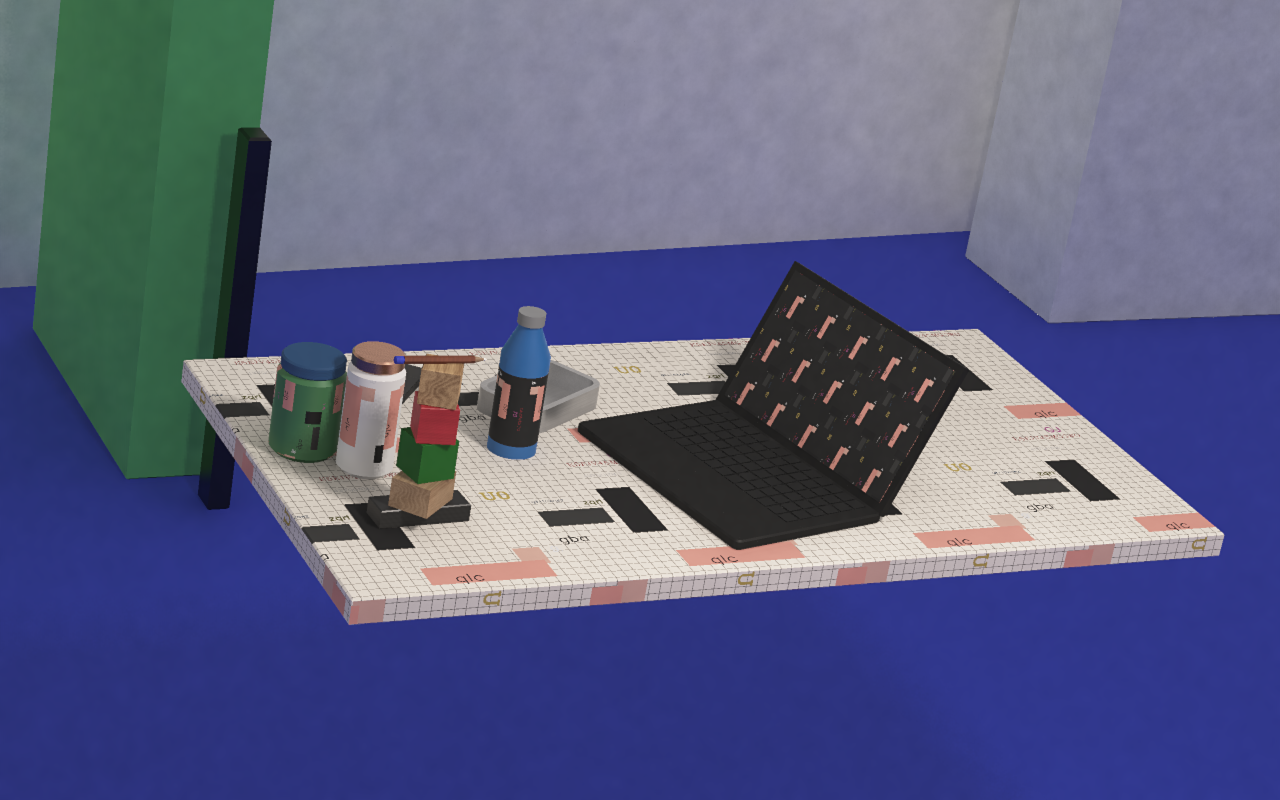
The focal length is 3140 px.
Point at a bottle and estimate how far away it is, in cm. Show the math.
Pixel: (520, 388)
Edge pixels: (509, 458), (533, 307)
Size in the image = √((533 - 509)² + (458 - 307)²) = 153 px
Real size ≈ 17.2 cm
Distance = focal length · real size / size in the image = 3140 · 17.2 / 153 = 353.0 cm
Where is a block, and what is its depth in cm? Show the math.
Pixel: (419, 495)
Edge pixels: (390, 495), (452, 495)
Size in the image = 452 - 390 = 62 px
Real size ≈ 6.6 cm
Distance = focal length · real size / size in the image = 3140 · 6.6 / 62 = 334.3 cm
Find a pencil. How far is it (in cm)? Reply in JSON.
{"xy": [438, 359], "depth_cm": 317.8}
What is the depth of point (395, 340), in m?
5.82
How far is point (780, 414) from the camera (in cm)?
354.9
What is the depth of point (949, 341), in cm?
392.6
